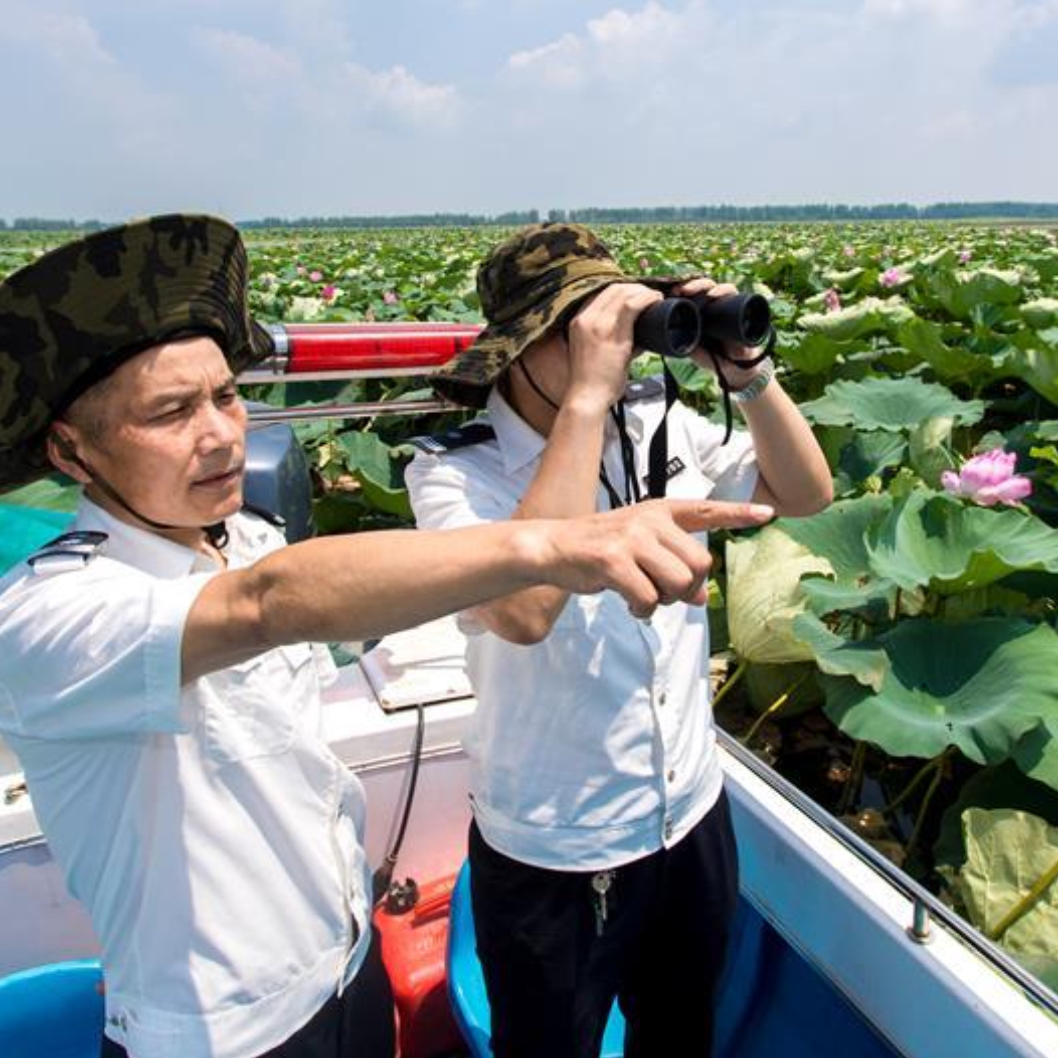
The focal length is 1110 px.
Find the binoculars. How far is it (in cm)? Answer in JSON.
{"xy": [702, 324], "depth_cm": 130.5}
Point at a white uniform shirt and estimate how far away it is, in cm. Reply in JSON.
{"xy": [596, 670], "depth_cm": 127.2}
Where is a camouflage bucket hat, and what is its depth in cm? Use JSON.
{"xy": [87, 336], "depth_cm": 100.9}
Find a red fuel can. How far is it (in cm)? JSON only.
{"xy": [419, 970], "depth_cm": 180.1}
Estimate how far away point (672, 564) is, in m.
0.811
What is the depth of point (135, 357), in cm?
103.4
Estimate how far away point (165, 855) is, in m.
1.030
